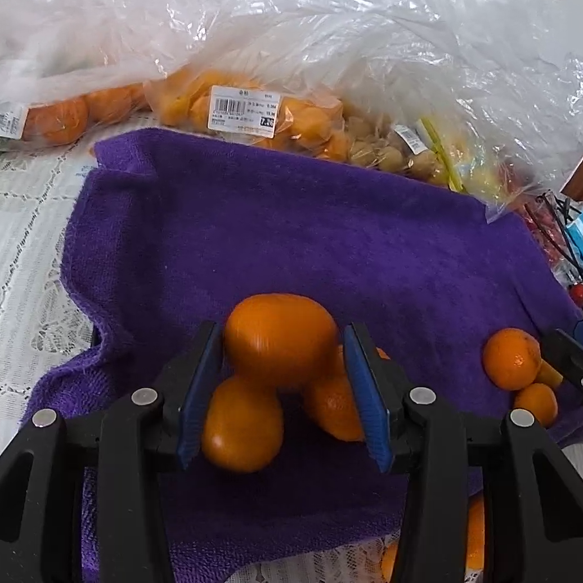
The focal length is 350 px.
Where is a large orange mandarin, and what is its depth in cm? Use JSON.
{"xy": [277, 337], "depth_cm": 9.8}
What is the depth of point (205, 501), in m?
0.102
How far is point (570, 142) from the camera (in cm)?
14.3
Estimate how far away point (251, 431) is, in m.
0.105
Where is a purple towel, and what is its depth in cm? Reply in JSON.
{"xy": [180, 225], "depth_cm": 18.9}
